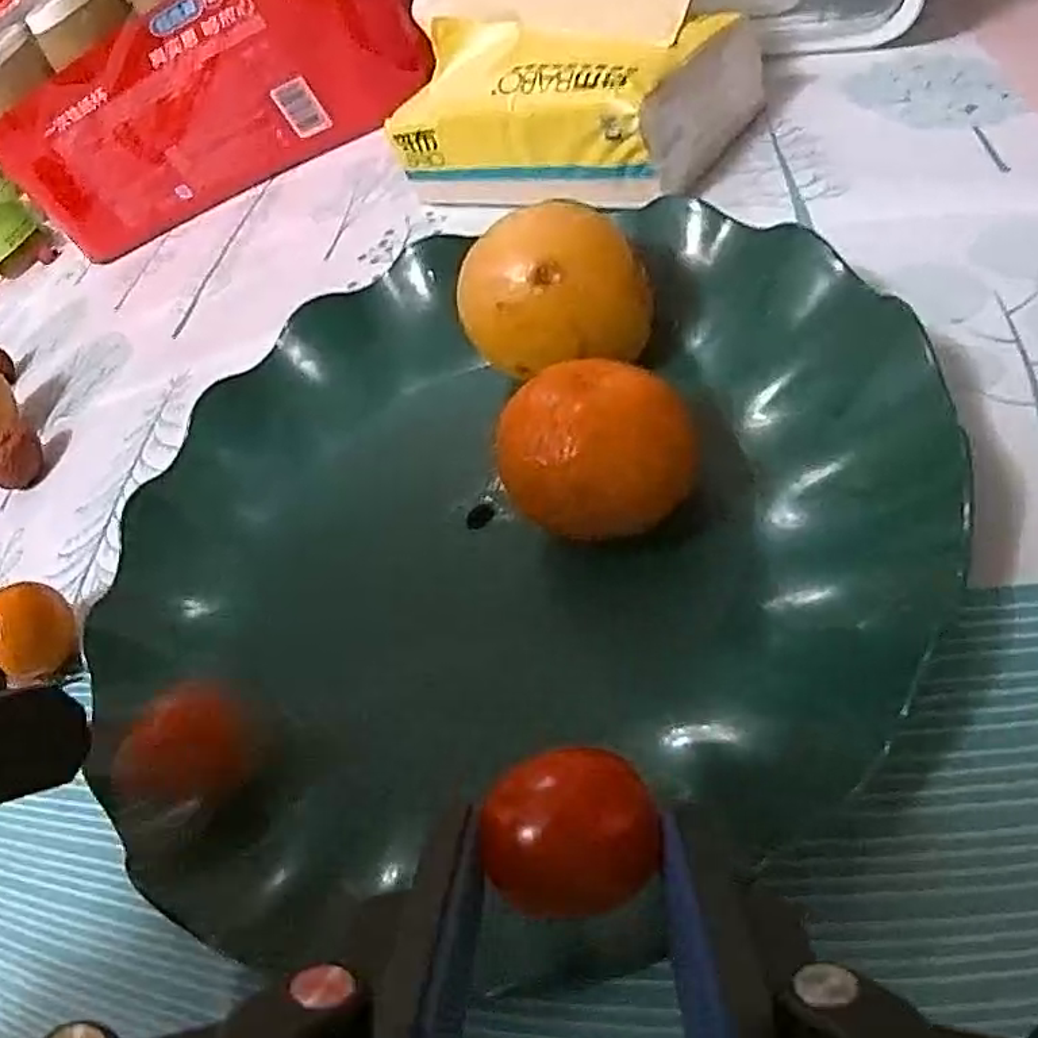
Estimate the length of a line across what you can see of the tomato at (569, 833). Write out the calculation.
True size: about 2.5 cm
Edges: (569, 748), (569, 917)
Size in pixels = 917 - 748 = 169 px
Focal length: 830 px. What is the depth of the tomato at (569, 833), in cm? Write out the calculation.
Depth = focal length * true size / size in pixels = 830 * 2.5 / 169 = 12.3 cm
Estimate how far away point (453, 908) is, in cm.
9.4
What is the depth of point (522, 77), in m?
0.267
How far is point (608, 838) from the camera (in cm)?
11.4
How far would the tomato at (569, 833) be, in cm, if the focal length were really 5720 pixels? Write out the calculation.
Depth = focal length * true size / size in pixels = 5720 * 2.5 / 169 = 84.6 cm
